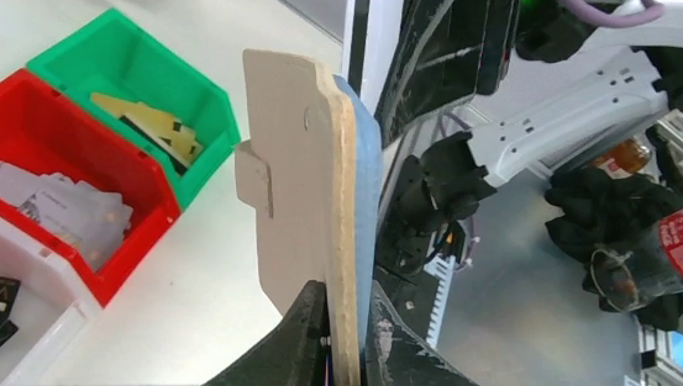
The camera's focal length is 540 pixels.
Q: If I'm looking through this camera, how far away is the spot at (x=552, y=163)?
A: ~93.5 cm.
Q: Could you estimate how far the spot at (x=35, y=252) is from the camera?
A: ~39.9 cm.
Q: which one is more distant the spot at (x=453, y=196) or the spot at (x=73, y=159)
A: The spot at (x=453, y=196).
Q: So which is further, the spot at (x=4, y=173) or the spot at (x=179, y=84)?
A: The spot at (x=179, y=84).
